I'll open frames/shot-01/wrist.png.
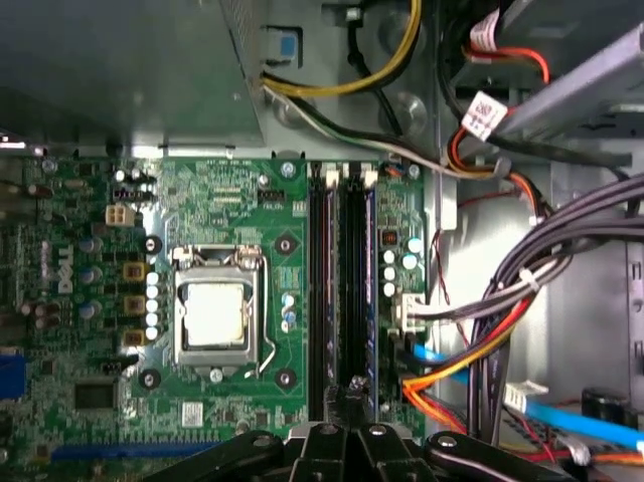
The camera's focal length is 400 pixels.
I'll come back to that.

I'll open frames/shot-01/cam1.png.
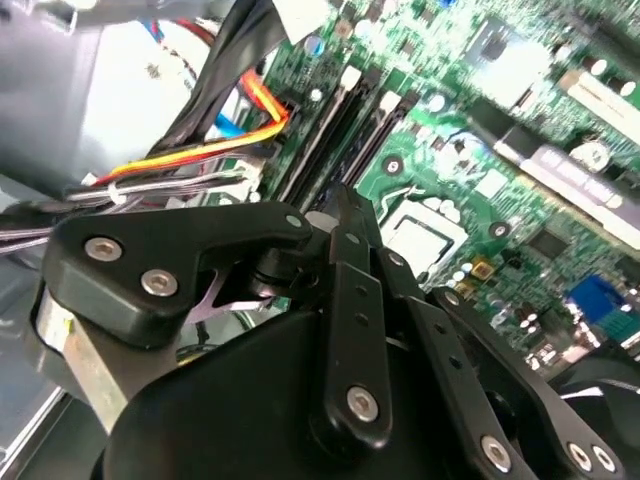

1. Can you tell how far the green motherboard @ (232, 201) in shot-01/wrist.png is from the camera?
22.6 cm or so.
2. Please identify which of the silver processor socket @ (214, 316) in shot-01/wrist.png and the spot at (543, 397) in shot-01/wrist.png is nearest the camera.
That's the silver processor socket @ (214, 316) in shot-01/wrist.png.
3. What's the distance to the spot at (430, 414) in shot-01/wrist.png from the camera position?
It's 19.2 cm away.
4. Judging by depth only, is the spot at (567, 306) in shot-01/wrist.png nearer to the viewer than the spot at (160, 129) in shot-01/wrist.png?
no
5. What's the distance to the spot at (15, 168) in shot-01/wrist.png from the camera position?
About 21.7 cm.
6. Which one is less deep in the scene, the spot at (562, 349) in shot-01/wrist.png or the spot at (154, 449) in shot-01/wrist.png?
I'd say the spot at (154, 449) in shot-01/wrist.png.
